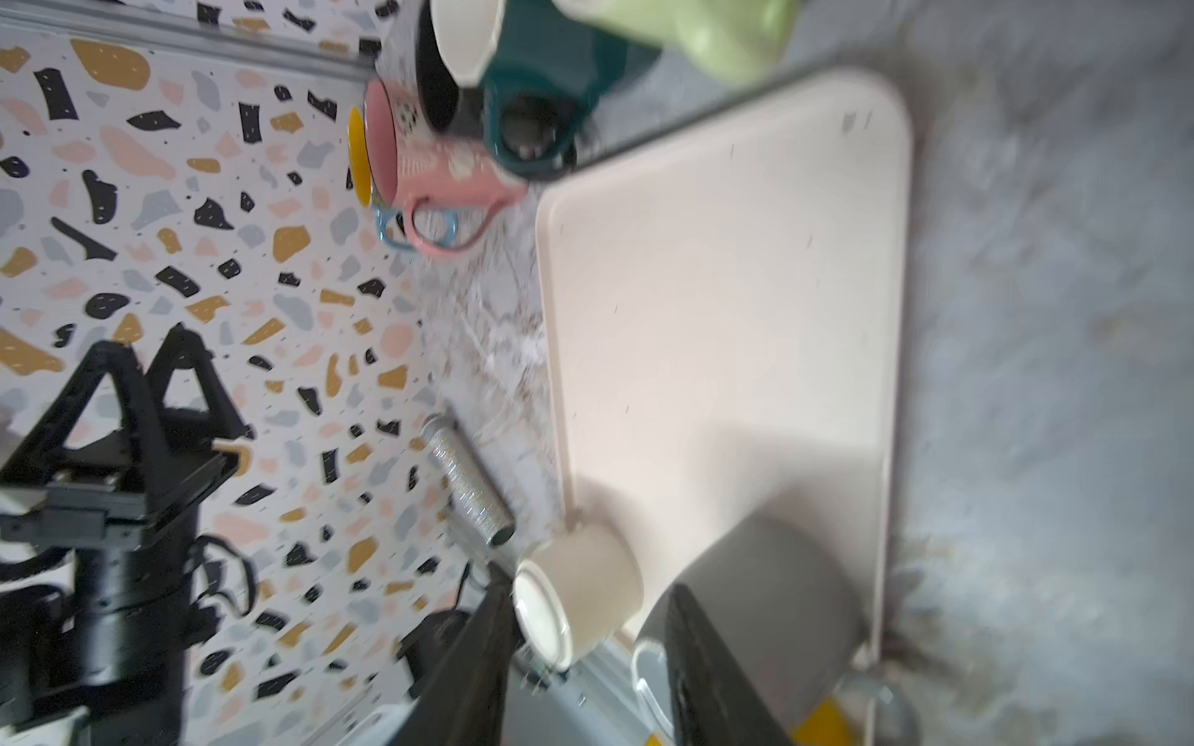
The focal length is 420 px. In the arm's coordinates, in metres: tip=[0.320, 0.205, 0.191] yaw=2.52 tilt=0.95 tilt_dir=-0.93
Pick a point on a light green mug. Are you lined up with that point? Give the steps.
Light green mug: pixel (731, 35)
Going straight down, the gripper lands at: (874, 434)
Offset right in the picture ≈ -0.031 m
Offset up in the picture ≈ 0.141 m
Picture right, in the arm's axes = (cos(yaw), sin(yaw)) = (cos(2.52), sin(2.52)) = (-0.813, 0.582)
Picture up, in the arm's axes = (-sin(yaw), cos(yaw)) = (-0.582, -0.813)
Move = offset right × picture right + offset up × picture up = -0.031 × (-0.813, 0.582) + 0.141 × (-0.582, -0.813) = (-0.057, -0.133) m
Goal = tip + move = (0.320, 0.205) + (-0.057, -0.133) = (0.263, 0.072) m
Distance to move = √((-0.057)² + (-0.133)²) = 0.145 m
Lined up (within 0.02 m)? 0.145 ≥ 0.02, so no
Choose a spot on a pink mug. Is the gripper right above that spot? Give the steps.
Pink mug: pixel (433, 172)
Going straight down, the gripper lands at: (874, 434)
Offset right in the picture ≈ -0.280 m
Offset up in the picture ≈ 0.139 m
Picture right, in the arm's axes = (cos(yaw), sin(yaw)) = (cos(2.52), sin(2.52)) = (-0.813, 0.582)
Picture up, in the arm's axes = (-sin(yaw), cos(yaw)) = (-0.582, -0.813)
Move = offset right × picture right + offset up × picture up = -0.280 × (-0.813, 0.582) + 0.139 × (-0.582, -0.813) = (0.147, -0.276) m
Goal = tip + move = (0.320, 0.205) + (0.147, -0.276) = (0.467, -0.071) m
Distance to move = √(0.147² + (-0.276)²) = 0.313 m
Lined up (within 0.02 m)? 0.313 ≥ 0.02, so no
